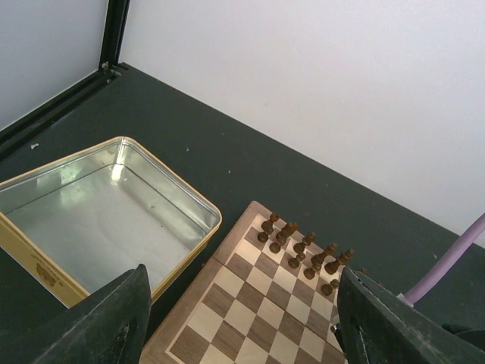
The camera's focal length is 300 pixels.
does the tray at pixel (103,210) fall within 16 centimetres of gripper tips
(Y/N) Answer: N
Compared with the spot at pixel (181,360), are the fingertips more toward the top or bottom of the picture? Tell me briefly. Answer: The fingertips are closer to the top edge than the spot at pixel (181,360).
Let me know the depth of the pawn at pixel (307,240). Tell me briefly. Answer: Somewhere near 43.0 centimetres.
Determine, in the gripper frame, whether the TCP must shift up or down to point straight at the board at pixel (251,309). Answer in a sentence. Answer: Move down.
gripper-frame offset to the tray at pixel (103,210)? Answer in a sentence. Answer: Go 18.3 centimetres left, 12.2 centimetres down and 25.2 centimetres forward.
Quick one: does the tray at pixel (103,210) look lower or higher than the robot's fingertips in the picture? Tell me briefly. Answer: In the picture, the tray at pixel (103,210) appears higher than the robot's fingertips.
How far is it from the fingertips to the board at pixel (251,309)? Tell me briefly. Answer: My estimate: 27.6 centimetres.
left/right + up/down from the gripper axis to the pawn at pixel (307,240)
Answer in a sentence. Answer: The sideways and vertical offset from the gripper's axis to the pawn at pixel (307,240) is 8.8 centimetres right and 18.8 centimetres down.
